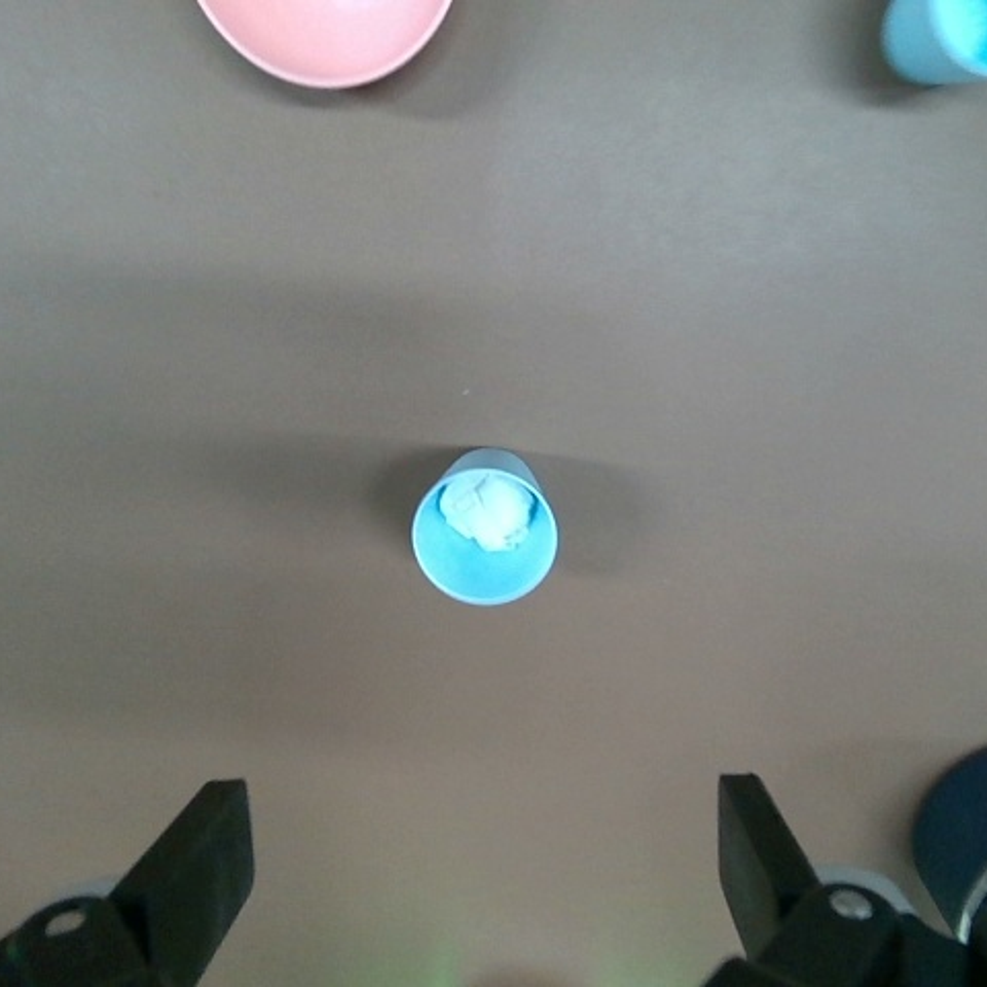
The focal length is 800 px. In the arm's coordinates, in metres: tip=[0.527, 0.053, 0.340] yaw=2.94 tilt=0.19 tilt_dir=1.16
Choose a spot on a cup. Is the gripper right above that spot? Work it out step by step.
Cup: at (482, 576)
Going straight down, the gripper lands at: (538, 428)
Offset right in the picture ≈ -0.032 m
Offset up in the picture ≈ -0.077 m
Picture right, in the arm's axes = (cos(yaw), sin(yaw)) = (cos(2.94), sin(2.94)) = (-0.980, 0.200)
Picture up, in the arm's axes = (-sin(yaw), cos(yaw)) = (-0.200, -0.980)
Move = offset right × picture right + offset up × picture up = -0.032 × (-0.980, 0.200) + (-0.077) × (-0.200, -0.980) = (0.047, 0.069) m
Goal = tip + move = (0.527, 0.053) + (0.047, 0.069) = (0.574, 0.122) m
Length of the move = √(0.047² + 0.069²) = 0.083 m
Lined up (within 0.02 m)? 0.083 ≥ 0.02, so no
